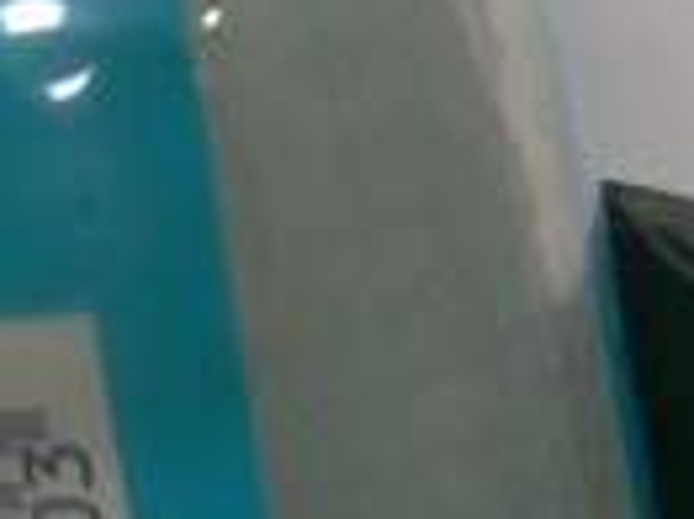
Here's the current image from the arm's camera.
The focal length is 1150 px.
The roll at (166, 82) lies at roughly 6 centimeters from the camera.
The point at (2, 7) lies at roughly 6 centimeters from the camera.
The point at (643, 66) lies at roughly 13 centimeters from the camera.
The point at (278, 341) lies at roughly 7 centimeters from the camera.
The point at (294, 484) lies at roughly 7 centimeters from the camera.
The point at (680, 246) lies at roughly 9 centimeters from the camera.
